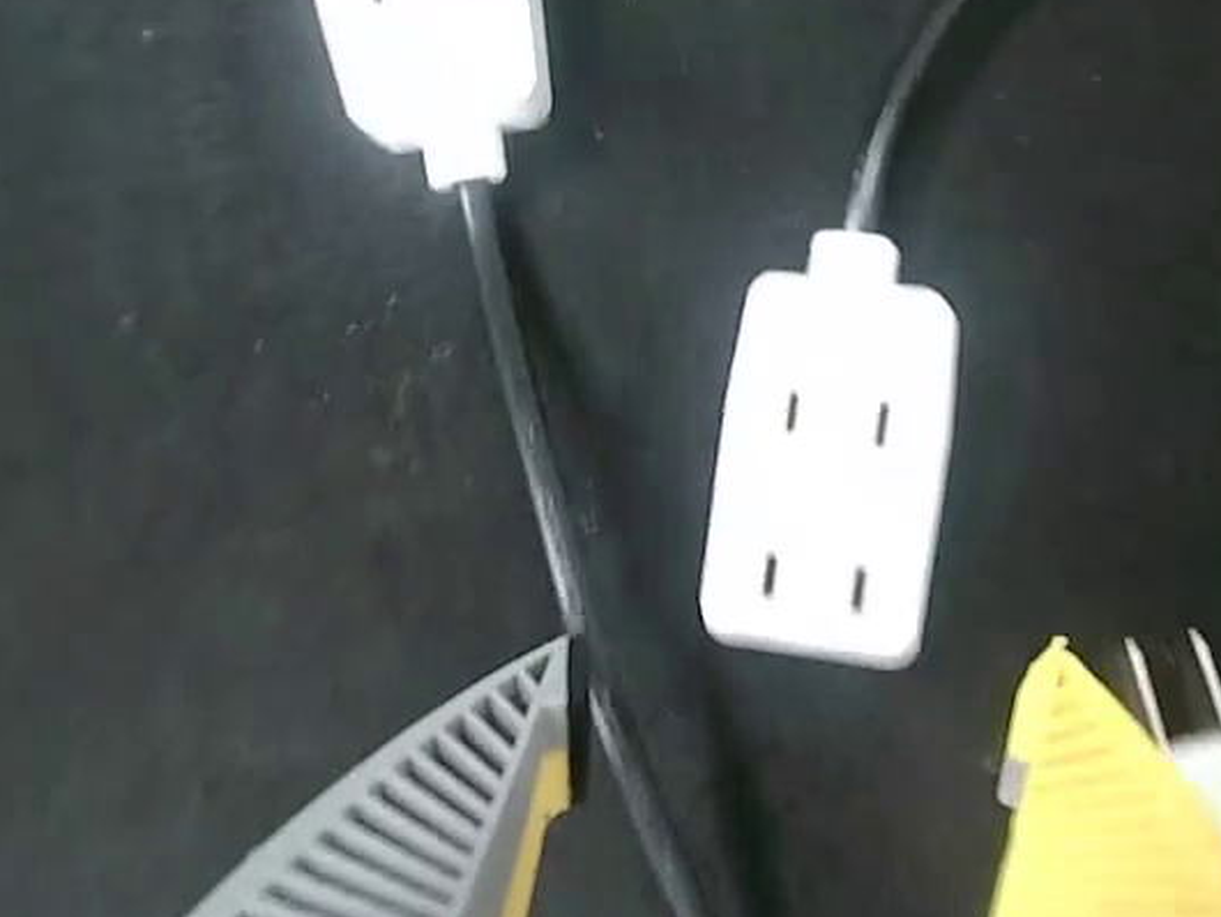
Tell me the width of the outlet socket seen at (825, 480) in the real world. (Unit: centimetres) 2.8 cm, roughly.
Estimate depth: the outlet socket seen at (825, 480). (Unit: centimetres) The camera is 13.1 cm from the outlet socket seen at (825, 480).
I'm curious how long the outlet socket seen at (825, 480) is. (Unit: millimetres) 55 mm.
